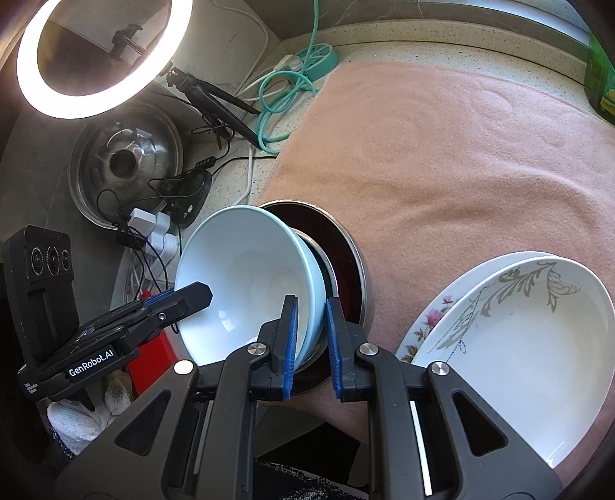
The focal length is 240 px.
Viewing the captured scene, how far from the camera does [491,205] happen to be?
0.153 m

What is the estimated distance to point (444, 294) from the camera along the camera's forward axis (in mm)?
138

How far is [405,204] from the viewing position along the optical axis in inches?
7.74

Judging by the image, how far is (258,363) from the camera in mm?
72

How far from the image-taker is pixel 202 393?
0.061 metres

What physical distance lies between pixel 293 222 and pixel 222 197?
28.0 centimetres

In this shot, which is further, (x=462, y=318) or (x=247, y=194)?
(x=247, y=194)

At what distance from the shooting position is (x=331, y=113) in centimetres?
26.8

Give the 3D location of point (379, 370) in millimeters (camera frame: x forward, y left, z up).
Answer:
(66, -23, -41)

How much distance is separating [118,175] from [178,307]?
0.456m

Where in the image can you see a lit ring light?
(104, 58)

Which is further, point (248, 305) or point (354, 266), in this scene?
point (248, 305)

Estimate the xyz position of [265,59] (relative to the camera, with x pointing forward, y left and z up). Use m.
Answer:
(0.426, 0.099, 0.428)

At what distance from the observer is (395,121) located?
222mm

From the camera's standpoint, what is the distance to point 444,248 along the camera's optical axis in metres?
0.169

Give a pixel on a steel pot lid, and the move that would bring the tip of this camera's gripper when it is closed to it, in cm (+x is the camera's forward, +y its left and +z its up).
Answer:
(123, 165), offset (25.1, 40.3, 20.5)

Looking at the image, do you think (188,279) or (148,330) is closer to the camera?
(148,330)

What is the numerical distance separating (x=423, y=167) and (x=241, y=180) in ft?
0.946

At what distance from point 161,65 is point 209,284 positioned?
0.309 m
